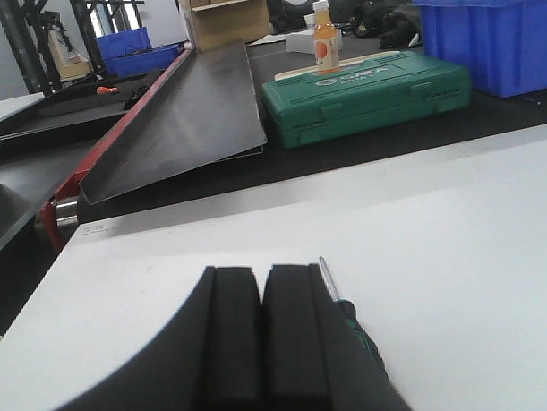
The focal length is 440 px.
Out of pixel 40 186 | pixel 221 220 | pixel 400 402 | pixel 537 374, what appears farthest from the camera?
pixel 40 186

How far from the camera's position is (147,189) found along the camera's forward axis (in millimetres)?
801

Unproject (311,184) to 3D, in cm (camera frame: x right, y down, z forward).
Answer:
(6.3, -3.4, 72.0)

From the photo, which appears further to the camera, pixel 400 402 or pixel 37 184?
pixel 37 184

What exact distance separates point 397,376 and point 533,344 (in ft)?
0.366

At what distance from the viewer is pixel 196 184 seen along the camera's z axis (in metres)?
0.782

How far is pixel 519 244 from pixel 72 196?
0.763 m

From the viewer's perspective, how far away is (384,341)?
1.302 ft

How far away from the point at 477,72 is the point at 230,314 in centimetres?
87.6

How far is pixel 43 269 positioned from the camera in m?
0.780

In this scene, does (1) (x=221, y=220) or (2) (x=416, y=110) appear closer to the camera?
(1) (x=221, y=220)

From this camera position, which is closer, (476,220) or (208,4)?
(476,220)

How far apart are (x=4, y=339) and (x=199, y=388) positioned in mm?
537

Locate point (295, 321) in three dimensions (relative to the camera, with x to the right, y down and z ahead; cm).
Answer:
(0.5, 2.4, 9.3)

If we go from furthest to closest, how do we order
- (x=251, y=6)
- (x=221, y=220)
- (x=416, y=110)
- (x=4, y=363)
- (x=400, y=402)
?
(x=251, y=6) > (x=416, y=110) > (x=221, y=220) > (x=4, y=363) > (x=400, y=402)

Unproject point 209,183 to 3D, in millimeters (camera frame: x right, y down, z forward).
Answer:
(-112, -40, 780)

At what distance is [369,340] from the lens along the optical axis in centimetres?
36.9

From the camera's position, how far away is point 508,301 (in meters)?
0.412

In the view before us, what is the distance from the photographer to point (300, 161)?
0.771 m

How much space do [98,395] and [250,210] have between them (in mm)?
609

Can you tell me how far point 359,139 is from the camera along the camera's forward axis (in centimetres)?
77.9

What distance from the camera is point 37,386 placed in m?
0.430

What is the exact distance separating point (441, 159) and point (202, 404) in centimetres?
70.3
